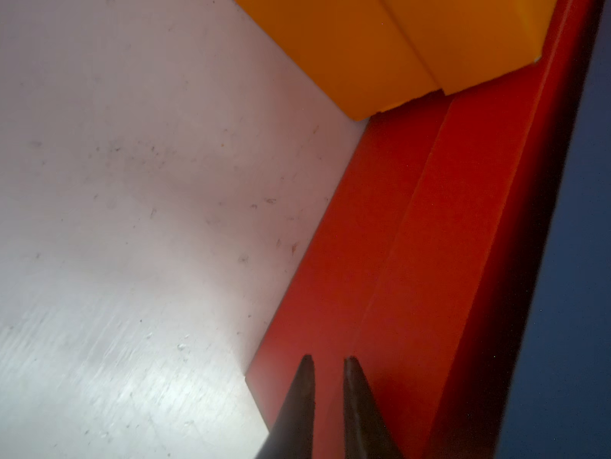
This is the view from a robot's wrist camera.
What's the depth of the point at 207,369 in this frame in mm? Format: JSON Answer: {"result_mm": 159}
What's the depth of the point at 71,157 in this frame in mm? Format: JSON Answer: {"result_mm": 123}
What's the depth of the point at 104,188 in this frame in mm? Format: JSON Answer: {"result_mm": 129}
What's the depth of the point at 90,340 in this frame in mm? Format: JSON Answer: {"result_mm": 132}
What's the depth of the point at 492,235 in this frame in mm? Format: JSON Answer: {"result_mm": 81}
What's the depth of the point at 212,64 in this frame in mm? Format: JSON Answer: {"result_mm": 145}
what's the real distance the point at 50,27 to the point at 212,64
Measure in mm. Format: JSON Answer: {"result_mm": 64}
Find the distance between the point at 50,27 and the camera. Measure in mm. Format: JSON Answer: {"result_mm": 116}
